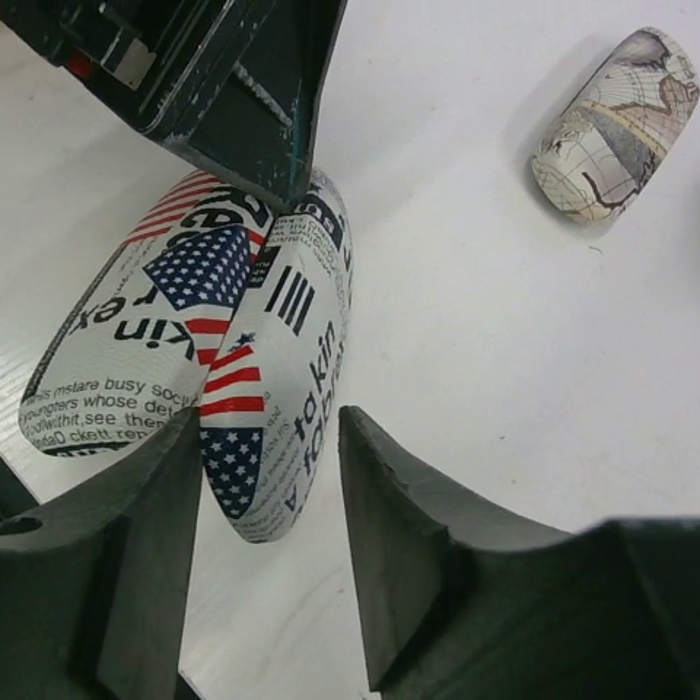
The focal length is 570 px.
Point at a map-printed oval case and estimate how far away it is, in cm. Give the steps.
Position in the image: (601, 152)
Edges: (579, 93), (661, 163)
Size in pixels = sqrt((661 - 579)^2 + (163 - 93)^2) = 108 px
Physical size ≈ 6.1 cm
Distance = focal length * physical size / size in pixels = 570 * 6.1 / 108 = 32.2 cm
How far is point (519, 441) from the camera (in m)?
0.27
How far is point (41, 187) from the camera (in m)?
0.24
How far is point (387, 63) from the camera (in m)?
0.32
